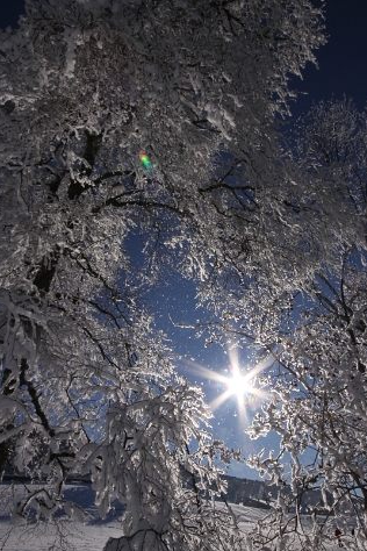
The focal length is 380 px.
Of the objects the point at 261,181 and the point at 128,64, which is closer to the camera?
the point at 128,64

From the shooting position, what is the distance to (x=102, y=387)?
270 centimetres

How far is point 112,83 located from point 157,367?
341 centimetres

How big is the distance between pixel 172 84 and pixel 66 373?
2.67 meters

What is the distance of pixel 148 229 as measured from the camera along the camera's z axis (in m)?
6.36

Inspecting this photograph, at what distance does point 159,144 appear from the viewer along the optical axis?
14.4 feet

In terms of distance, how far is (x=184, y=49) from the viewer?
3969 mm

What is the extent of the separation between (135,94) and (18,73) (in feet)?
3.35

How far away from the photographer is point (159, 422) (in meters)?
2.44

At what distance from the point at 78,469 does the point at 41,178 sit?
341 cm

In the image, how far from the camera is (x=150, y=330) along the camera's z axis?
5.62 metres

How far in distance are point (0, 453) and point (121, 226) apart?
346 centimetres

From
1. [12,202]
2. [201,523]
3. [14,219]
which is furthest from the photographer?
[12,202]

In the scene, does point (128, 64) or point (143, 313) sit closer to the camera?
point (128, 64)

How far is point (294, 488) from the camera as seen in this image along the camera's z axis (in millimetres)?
2832

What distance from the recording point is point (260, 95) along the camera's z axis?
15.4 feet

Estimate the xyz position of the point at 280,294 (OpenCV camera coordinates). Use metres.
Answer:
(1.25, 0.25, 4.92)

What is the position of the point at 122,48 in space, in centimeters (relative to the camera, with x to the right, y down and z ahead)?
(-59, -220, 374)

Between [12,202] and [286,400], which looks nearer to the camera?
[286,400]

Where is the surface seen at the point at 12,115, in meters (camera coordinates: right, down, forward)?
(-1.54, -1.44, 3.49)

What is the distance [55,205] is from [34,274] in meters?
0.80

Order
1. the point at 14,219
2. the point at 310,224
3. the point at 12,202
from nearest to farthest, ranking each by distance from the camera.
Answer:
the point at 14,219 < the point at 12,202 < the point at 310,224

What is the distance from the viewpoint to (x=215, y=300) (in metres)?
5.85
